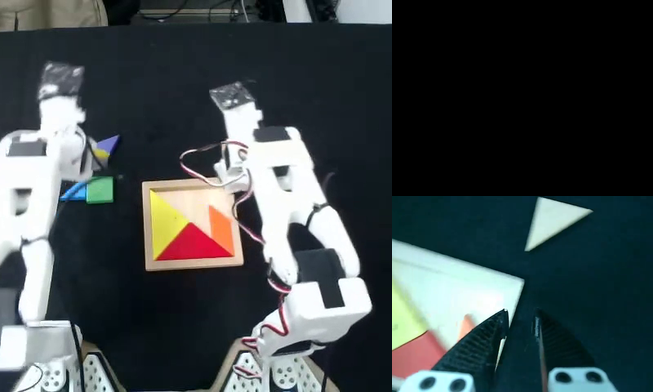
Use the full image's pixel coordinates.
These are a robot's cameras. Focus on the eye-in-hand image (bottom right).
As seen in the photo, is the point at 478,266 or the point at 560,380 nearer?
the point at 560,380

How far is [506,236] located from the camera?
0.136 metres

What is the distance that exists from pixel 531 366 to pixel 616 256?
0.380 ft

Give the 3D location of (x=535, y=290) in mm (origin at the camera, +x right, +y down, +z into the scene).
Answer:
(12, 0, 147)

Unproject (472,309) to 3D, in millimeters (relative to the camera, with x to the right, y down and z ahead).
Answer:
(-38, 15, 149)

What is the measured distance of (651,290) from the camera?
0.150 metres

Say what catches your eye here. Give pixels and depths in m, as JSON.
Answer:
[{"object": "pale triangle", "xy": [555, 218], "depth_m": 0.131}]

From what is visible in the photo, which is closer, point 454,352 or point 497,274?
point 454,352

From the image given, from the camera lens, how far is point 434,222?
0.133 meters

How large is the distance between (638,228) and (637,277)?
1.47 inches

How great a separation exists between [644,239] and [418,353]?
19.8 centimetres

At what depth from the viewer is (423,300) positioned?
14.6cm

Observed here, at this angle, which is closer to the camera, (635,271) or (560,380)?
(560,380)

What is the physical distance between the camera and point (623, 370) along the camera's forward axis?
0.170m

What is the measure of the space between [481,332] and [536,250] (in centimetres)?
7.2

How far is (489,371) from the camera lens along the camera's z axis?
89mm

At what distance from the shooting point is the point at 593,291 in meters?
0.149

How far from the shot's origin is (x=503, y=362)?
0.538ft
